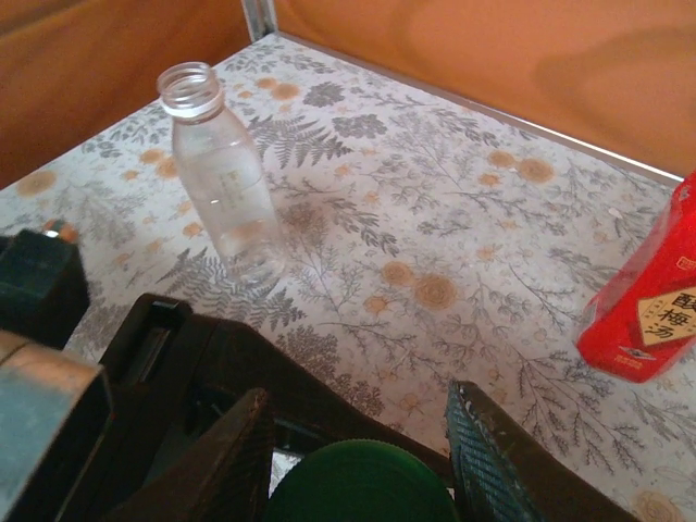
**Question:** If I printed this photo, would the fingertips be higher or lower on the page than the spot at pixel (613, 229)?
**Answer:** lower

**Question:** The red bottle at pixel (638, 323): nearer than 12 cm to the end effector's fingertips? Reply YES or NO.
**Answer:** NO

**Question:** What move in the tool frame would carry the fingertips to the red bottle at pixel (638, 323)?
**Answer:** right 18.8 cm; down 8.7 cm; forward 15.8 cm

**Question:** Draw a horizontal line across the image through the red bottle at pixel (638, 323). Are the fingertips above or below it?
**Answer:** below

